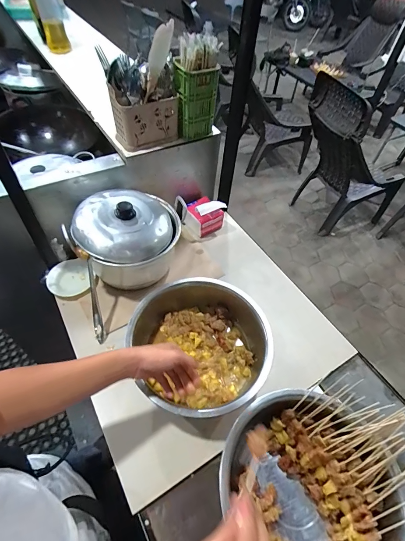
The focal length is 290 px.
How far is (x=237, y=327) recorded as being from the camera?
2.371ft

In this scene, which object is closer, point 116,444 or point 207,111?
point 116,444

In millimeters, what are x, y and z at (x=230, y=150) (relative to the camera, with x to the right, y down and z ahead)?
(84, -365, 894)

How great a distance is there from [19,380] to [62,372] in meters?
0.05

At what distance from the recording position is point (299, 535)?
1.677 feet

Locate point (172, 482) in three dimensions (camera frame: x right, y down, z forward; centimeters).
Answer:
(-5.6, 39.4, 55.0)

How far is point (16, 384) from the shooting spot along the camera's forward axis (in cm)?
39.9

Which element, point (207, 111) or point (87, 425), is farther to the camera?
point (87, 425)

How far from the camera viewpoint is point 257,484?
1.792ft

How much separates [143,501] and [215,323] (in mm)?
369

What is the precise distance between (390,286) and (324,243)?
567 millimetres

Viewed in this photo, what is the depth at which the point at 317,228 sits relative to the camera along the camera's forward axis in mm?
2442

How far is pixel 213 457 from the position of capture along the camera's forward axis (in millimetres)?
575

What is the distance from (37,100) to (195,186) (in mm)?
998

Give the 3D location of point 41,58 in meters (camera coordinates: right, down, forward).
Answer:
(-0.767, -1.012, 1.404)

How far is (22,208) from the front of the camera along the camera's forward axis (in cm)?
68.9

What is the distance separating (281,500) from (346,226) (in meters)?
2.35

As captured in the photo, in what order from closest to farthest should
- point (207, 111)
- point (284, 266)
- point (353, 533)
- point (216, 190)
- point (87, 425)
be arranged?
point (353, 533) < point (207, 111) < point (216, 190) < point (87, 425) < point (284, 266)

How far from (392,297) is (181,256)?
177.8 centimetres

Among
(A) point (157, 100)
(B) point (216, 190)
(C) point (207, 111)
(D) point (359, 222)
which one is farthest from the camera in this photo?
(D) point (359, 222)

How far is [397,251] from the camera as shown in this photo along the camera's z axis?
225.3 centimetres

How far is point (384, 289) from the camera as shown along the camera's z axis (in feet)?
6.71
